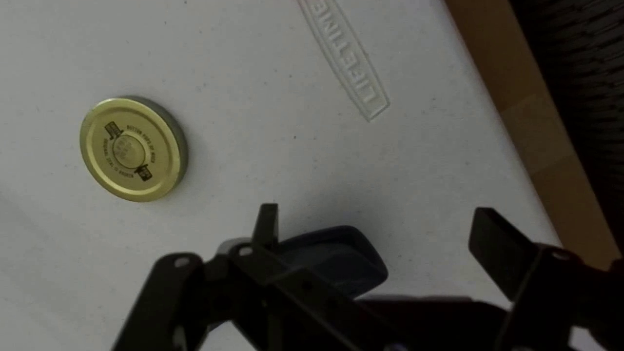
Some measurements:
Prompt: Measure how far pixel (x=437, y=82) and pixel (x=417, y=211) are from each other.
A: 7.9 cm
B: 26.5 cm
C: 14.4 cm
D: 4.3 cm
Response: A

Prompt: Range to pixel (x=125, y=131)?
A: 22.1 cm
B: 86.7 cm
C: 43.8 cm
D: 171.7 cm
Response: A

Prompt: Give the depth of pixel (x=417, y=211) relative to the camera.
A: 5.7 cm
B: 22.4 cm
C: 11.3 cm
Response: B

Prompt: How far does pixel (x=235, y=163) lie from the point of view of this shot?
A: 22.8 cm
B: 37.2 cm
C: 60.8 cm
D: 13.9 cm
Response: A

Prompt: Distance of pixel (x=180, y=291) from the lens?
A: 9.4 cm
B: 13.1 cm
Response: A

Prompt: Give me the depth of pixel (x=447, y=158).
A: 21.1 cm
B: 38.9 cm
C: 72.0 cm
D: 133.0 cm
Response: A

